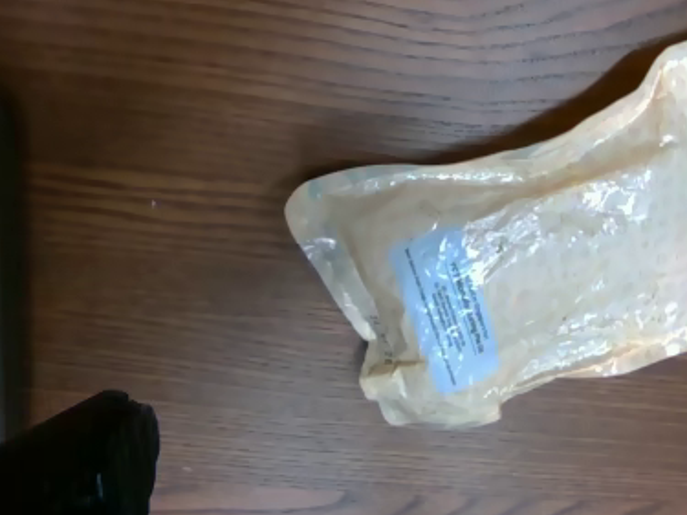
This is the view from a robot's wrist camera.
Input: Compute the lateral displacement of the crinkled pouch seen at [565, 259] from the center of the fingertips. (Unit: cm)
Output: Right 6.3 cm
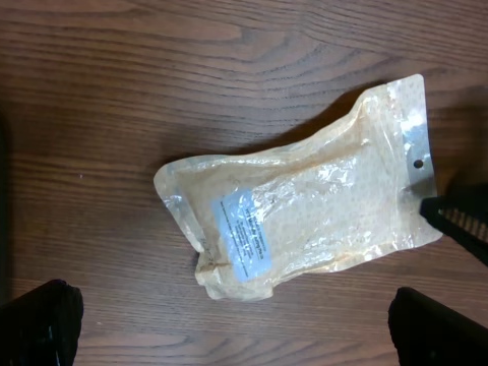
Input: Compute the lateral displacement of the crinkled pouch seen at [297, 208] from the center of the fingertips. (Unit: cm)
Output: Right 5.3 cm
